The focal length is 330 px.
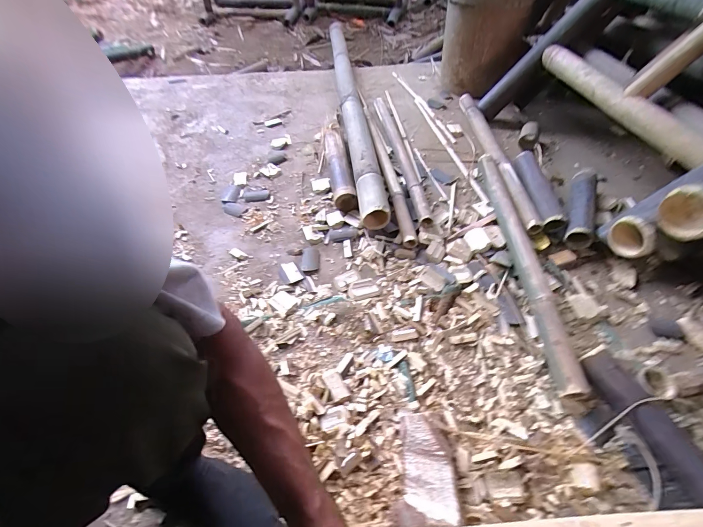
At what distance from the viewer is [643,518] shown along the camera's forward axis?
14.61 inches

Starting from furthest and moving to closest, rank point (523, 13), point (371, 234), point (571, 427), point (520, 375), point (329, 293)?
1. point (523, 13)
2. point (371, 234)
3. point (329, 293)
4. point (520, 375)
5. point (571, 427)

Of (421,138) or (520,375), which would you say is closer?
(520,375)

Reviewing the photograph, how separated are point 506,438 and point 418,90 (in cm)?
121.2

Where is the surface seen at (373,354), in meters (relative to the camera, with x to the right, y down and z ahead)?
(0.041, 0.170, 0.616)

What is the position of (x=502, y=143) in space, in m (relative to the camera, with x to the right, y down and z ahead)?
(0.470, -0.374, 1.033)

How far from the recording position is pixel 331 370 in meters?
0.604

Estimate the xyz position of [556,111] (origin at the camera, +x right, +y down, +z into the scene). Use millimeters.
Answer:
(708, -527, 1145)

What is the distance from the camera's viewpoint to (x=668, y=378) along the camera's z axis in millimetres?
557

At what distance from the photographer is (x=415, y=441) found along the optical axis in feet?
1.585

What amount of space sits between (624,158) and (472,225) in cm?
54.9

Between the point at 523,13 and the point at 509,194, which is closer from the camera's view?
the point at 509,194

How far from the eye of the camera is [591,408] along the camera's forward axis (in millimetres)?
550

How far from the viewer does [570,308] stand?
66.2 cm

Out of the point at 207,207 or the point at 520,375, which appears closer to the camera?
the point at 520,375

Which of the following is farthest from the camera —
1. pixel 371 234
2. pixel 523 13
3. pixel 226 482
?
pixel 523 13

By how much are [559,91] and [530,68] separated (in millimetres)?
292

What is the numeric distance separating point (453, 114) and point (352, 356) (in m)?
0.940

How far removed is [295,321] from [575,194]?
2.361 feet

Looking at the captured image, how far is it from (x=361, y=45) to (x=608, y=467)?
2169mm

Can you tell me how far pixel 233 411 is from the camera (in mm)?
310

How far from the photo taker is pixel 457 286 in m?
0.695

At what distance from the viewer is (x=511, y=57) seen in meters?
1.174
